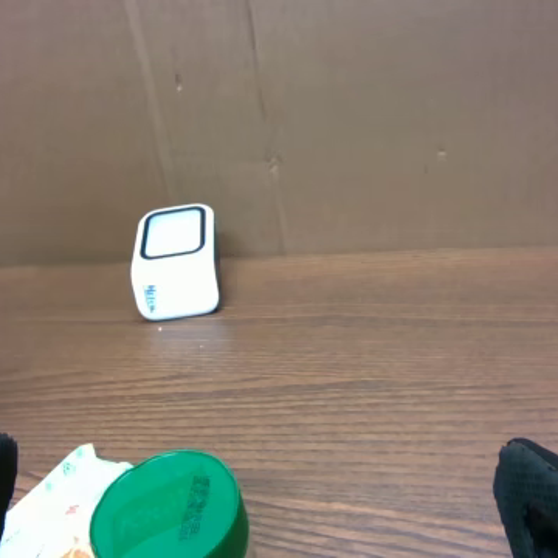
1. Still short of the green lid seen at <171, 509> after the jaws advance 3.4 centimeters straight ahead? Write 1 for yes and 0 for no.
1
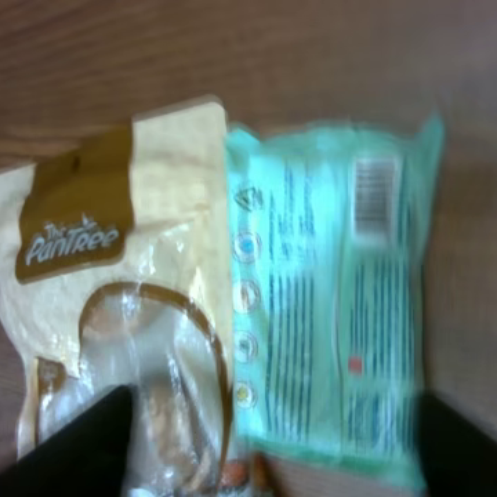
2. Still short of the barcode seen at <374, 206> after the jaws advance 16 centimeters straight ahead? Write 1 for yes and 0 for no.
0
